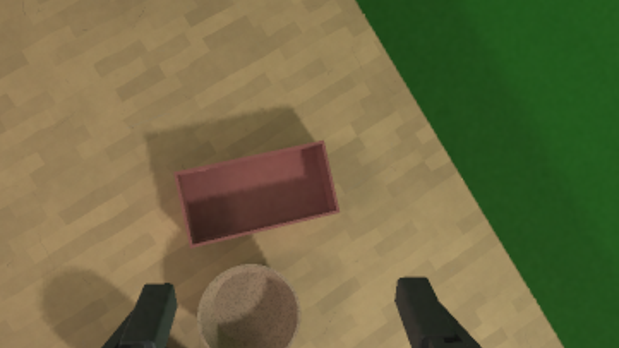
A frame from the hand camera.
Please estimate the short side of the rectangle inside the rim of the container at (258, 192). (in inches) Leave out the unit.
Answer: 1.9
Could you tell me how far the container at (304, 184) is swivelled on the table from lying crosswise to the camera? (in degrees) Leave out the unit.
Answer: 13
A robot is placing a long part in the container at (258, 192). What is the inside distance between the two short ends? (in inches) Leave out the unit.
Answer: 4.1
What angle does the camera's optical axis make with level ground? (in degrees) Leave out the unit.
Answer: 79
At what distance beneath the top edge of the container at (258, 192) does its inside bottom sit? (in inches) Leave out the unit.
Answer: 0.9
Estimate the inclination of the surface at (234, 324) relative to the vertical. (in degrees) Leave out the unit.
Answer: 89
